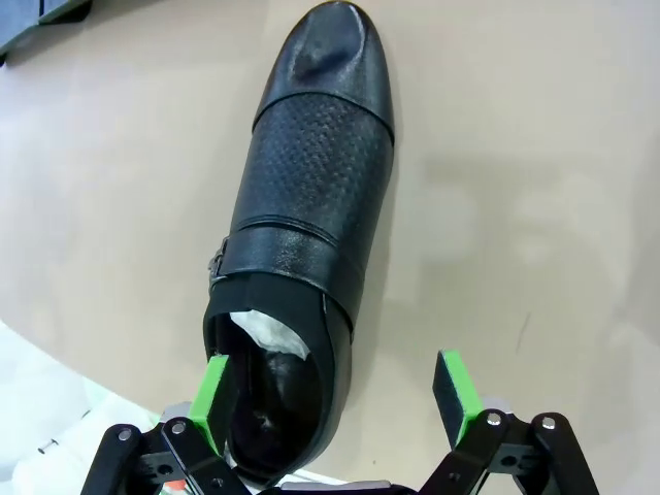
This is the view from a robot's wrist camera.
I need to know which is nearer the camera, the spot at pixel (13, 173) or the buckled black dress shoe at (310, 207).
the buckled black dress shoe at (310, 207)
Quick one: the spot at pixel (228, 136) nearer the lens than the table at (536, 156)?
no
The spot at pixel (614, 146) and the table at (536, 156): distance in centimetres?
5.5 centimetres
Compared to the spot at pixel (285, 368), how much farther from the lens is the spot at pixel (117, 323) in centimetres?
14.8 centimetres
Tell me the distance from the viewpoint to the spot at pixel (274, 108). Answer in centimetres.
19.1 centimetres
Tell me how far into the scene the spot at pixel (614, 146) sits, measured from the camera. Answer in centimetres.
17.6 centimetres
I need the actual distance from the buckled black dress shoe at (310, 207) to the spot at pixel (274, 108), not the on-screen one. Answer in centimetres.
6.5 centimetres
